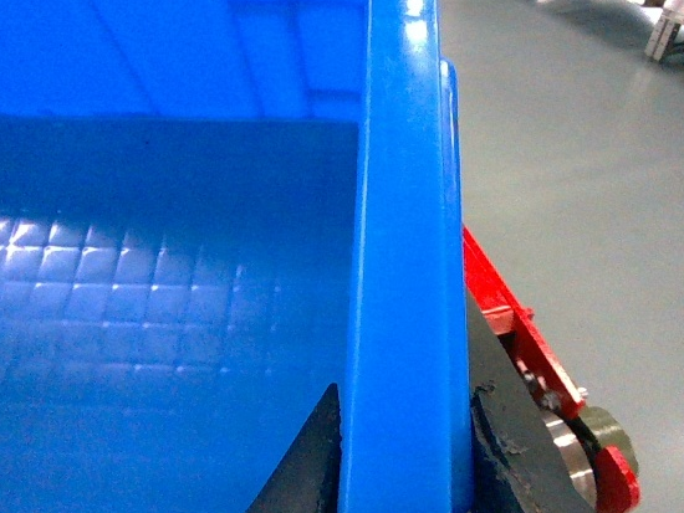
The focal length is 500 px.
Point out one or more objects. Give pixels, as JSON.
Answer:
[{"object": "grey metal rack", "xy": [683, 16]}]

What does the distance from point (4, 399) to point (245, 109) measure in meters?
0.192

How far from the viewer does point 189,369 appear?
238 millimetres

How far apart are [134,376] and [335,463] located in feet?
0.650

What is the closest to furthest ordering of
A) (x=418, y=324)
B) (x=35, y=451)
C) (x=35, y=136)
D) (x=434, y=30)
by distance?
(x=418, y=324) < (x=434, y=30) < (x=35, y=451) < (x=35, y=136)

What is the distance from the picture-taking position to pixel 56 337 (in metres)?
0.253

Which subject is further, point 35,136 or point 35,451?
point 35,136

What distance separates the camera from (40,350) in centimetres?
24.9

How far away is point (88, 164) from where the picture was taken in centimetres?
29.9

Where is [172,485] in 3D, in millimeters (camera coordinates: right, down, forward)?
(-74, 100, 212)

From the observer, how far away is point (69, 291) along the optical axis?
26.6 centimetres

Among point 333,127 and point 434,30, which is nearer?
point 434,30

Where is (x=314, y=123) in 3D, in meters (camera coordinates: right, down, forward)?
(-0.015, -0.074, 0.282)

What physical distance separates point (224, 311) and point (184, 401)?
0.047 m

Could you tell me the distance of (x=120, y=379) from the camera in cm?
23.9

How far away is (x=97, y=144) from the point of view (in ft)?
0.999

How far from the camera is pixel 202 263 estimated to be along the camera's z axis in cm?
26.4
